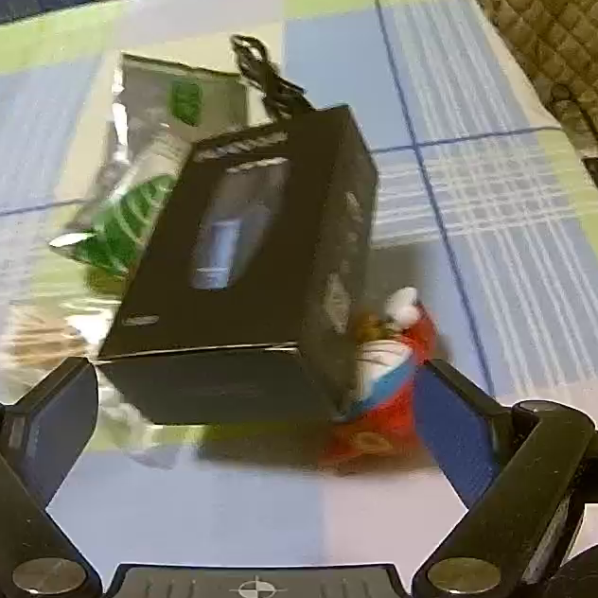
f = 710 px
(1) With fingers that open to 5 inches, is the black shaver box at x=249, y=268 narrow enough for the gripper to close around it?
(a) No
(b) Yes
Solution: b
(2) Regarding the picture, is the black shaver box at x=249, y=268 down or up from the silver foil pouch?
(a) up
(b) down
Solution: b
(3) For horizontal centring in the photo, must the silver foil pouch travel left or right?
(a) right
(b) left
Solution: a
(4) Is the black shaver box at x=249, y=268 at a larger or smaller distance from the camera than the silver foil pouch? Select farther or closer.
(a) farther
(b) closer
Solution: b
